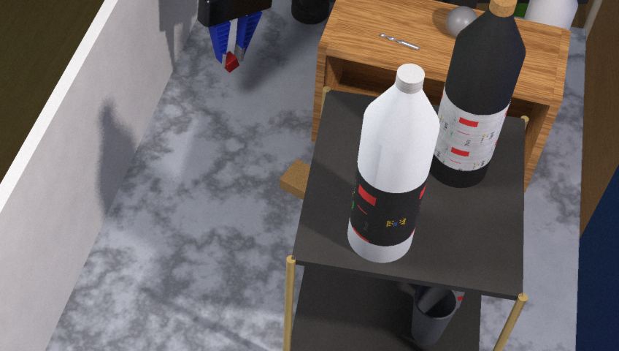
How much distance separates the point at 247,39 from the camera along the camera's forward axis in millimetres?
1586

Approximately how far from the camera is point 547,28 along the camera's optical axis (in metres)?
1.528

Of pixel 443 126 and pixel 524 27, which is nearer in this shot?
pixel 443 126

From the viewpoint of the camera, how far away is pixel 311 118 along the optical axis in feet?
5.610

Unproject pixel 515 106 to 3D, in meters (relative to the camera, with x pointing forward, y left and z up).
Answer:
(1.702, -0.410, 0.137)

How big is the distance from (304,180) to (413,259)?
0.472 metres

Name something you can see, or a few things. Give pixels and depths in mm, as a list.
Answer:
- cup (433, 307): 1399 mm
- ball (459, 20): 1459 mm

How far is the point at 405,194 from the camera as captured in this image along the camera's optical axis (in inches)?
40.20

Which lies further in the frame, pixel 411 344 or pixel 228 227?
pixel 228 227

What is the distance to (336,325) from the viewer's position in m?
1.416

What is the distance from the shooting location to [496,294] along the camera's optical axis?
3.675ft

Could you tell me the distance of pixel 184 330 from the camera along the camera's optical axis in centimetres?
141.2

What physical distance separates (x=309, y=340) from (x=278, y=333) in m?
0.055

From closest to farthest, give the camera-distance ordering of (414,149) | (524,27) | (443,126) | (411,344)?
1. (414,149)
2. (443,126)
3. (411,344)
4. (524,27)

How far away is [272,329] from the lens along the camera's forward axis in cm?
142.0

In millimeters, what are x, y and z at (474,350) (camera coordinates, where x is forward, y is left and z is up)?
(1399, -271, -286)

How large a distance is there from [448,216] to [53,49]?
89.15 inches

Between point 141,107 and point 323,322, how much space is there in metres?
0.543
